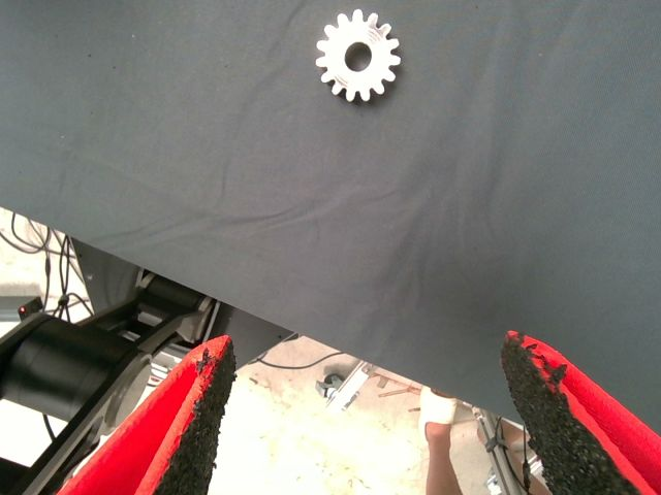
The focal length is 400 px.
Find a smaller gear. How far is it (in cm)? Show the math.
Position in the image: (352, 33)
Edges: (324, 29), (387, 81)
Size in pixels = √((387 − 324)² + (81 − 29)²) = 82 px
Physical size ≈ 5.2 cm
Distance from the camera = focal length × physical size / size in pixels = 400 × 5.2 / 82 = 25.4 cm
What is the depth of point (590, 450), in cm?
6.2
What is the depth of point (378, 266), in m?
0.313
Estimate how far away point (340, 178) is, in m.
0.294
